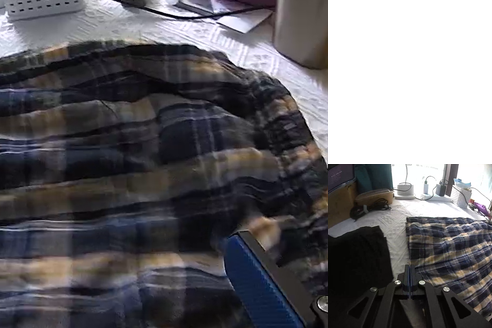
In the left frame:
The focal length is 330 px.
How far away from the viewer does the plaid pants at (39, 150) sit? 6.1 inches
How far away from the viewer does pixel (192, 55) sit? 7.0 inches
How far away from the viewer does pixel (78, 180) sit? 5.8 inches
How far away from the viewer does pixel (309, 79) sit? 10.7 inches
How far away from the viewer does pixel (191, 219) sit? 5.8 inches
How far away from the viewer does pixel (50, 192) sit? 5.7 inches
